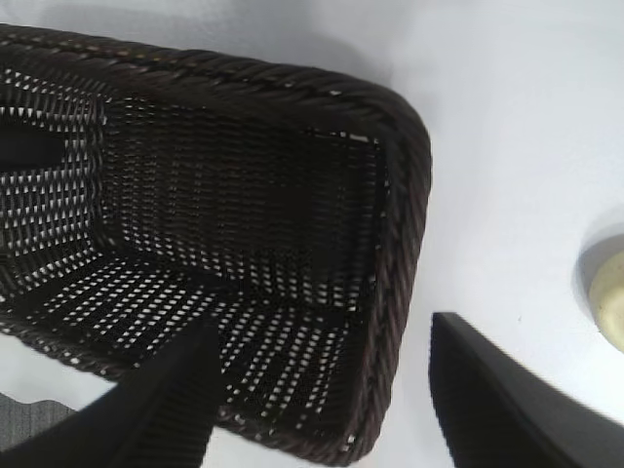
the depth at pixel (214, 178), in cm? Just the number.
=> 33.9
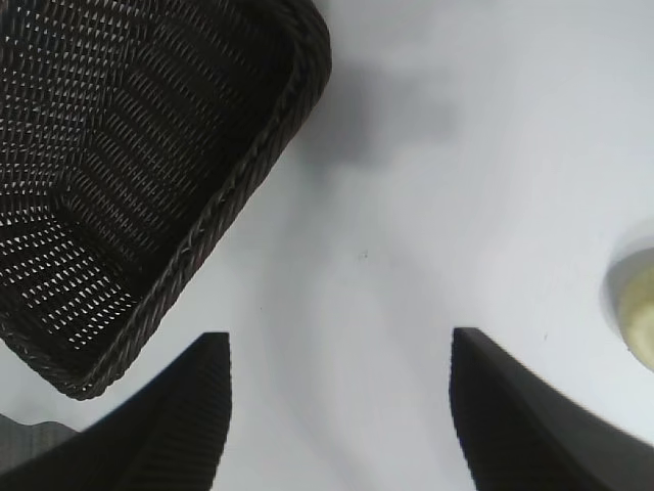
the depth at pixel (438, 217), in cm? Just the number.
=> 30.8
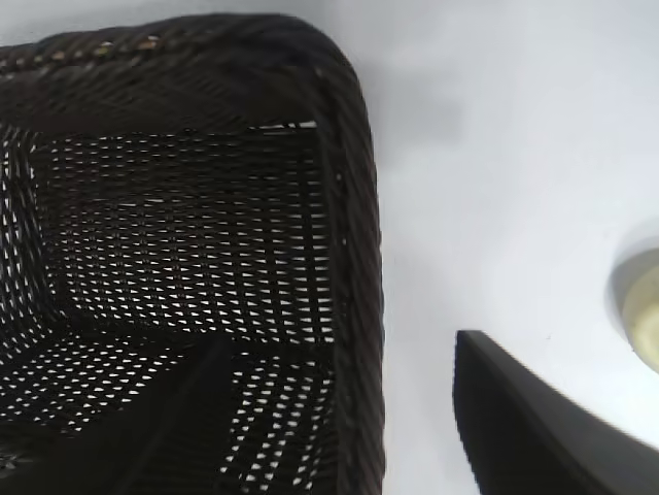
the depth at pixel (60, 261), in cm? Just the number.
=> 36.1
